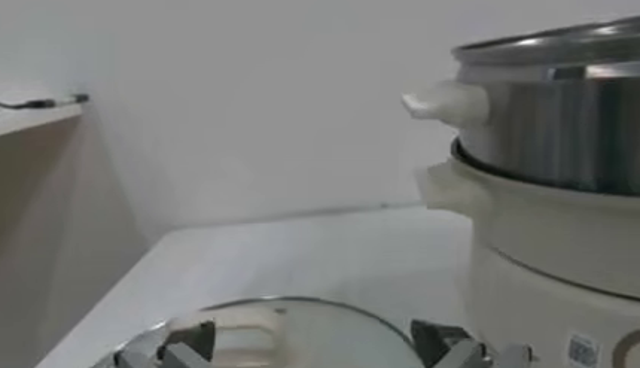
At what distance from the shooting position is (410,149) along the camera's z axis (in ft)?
2.279

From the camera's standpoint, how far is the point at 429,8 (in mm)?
647

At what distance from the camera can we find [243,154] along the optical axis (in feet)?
2.338

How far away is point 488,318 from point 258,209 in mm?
437

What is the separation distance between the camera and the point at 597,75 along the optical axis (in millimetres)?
240

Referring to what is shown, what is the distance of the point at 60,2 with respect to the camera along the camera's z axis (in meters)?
0.680

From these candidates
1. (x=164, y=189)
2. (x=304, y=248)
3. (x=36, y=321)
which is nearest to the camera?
(x=304, y=248)

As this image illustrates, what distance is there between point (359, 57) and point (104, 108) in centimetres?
37.6

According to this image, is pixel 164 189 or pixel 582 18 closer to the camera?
pixel 582 18

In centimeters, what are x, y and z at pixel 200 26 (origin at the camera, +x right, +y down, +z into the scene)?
(-16.5, -21.5, 67.3)

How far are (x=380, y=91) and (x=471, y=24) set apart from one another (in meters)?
0.139

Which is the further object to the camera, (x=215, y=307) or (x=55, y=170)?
(x=55, y=170)

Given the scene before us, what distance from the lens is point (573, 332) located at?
0.282m

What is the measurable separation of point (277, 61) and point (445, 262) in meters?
0.351

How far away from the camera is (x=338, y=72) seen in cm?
67.6

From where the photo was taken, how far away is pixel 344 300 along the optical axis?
1.540 ft

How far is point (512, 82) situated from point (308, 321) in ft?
0.855

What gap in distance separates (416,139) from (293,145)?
0.170 meters

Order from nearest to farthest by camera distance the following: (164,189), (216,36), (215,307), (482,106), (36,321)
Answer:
(482,106) < (215,307) < (216,36) < (164,189) < (36,321)

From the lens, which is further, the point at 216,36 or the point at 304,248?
the point at 216,36

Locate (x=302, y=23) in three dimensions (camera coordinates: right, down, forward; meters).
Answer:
(-0.024, -0.212, 0.663)

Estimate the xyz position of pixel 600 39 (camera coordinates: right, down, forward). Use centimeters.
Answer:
(12.9, -6.6, 23.7)

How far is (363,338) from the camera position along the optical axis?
39.7 cm
